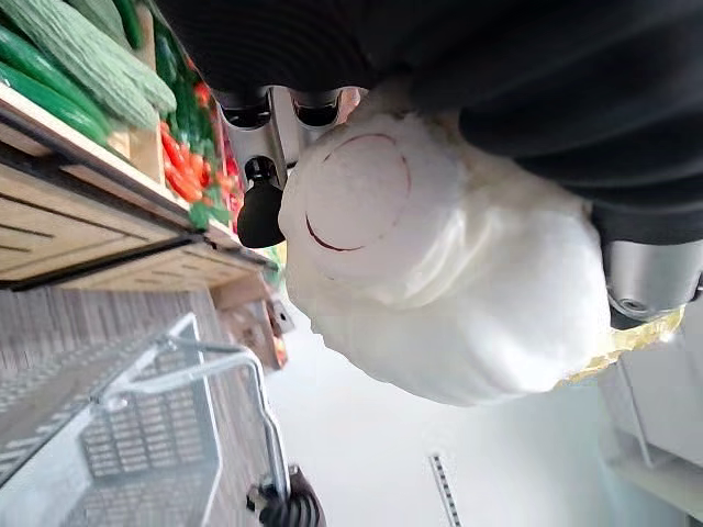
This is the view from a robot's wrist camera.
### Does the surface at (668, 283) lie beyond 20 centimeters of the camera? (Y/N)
N

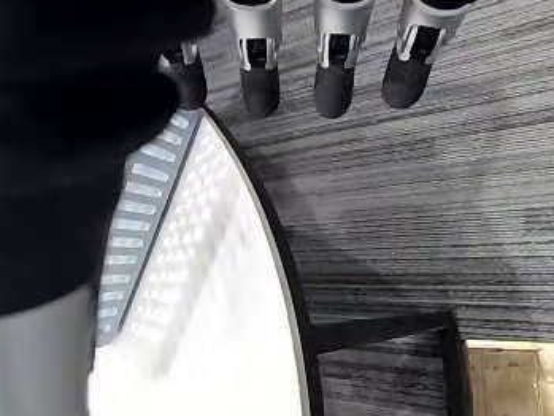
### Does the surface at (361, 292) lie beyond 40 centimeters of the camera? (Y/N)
Y

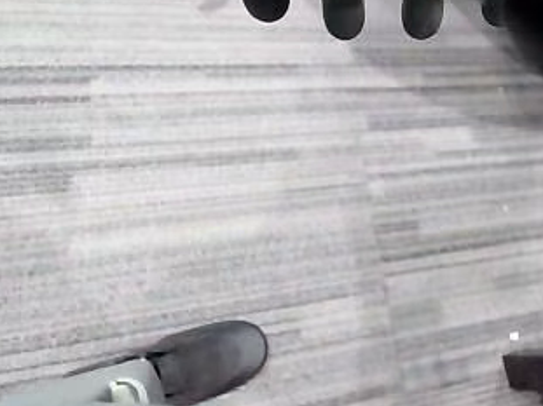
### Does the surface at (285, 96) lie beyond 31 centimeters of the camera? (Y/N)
Y

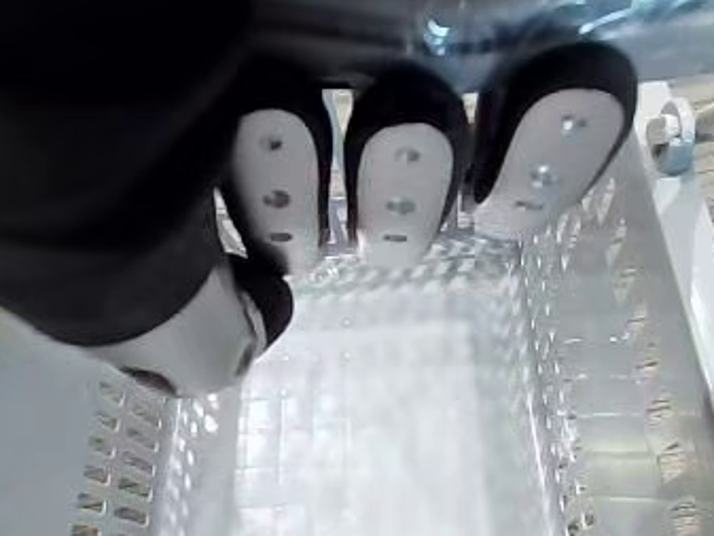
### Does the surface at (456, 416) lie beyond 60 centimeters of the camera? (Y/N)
N

